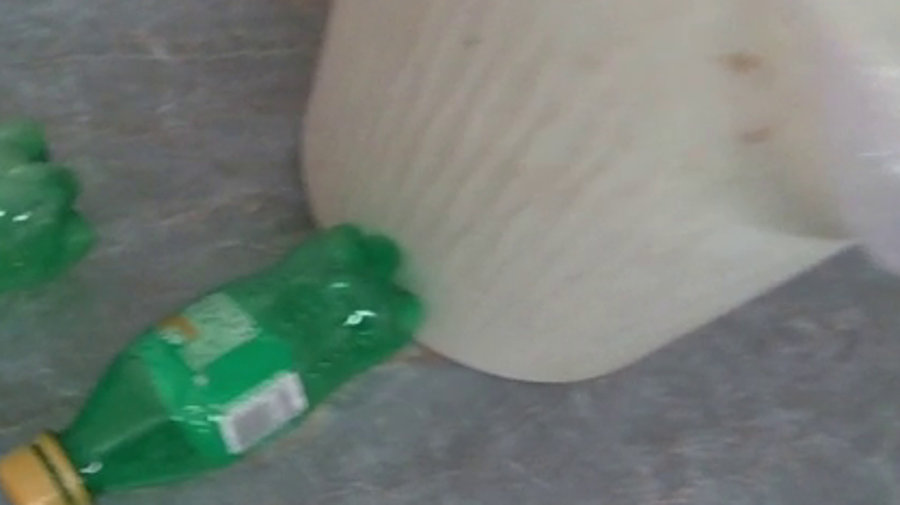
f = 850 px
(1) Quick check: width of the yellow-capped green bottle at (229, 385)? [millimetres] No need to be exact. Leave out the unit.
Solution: 54
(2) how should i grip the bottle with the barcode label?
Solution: grip it gently around the middle, since the thin plastic could crumple if squeezed hard.
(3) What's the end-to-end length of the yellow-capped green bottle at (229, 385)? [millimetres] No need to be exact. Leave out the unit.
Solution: 156
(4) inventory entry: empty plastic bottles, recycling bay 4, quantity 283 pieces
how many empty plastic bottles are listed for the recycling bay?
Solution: the entry lists 283 pieces.
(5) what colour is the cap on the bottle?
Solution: yellow-orange
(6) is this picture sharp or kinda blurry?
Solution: kinda blurry and soft
